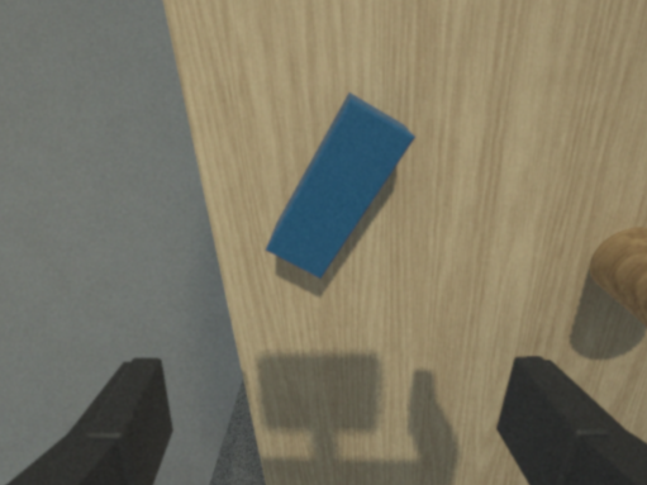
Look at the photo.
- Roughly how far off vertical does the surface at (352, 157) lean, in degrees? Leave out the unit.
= 90
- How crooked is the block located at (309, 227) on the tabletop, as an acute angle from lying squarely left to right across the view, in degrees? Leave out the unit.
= 60
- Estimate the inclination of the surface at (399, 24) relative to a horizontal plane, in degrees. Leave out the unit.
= 0
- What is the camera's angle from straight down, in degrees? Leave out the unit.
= 26
